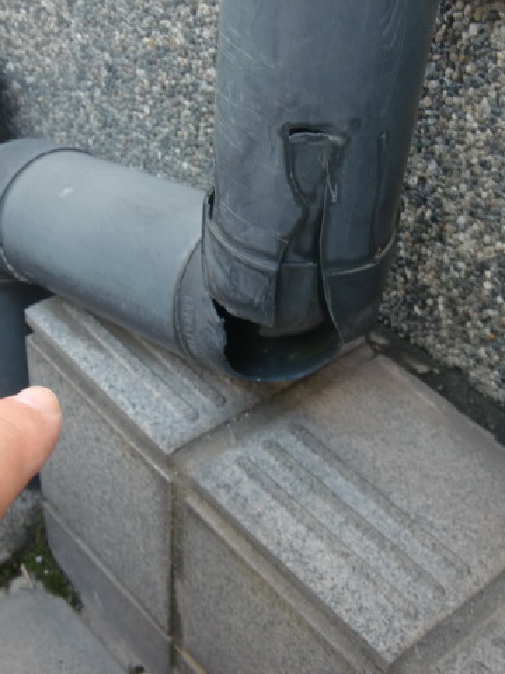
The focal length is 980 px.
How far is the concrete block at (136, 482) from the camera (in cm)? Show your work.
Endpoints: (279, 385), (163, 630)
Actual size: about 18.5 cm
Size in pixels = sqrt((279 - 163)^2 + (630 - 385)^2) = 271 px
Distance from the camera = focal length * actual size / size in pixels = 980 * 18.5 / 271 = 66.9 cm
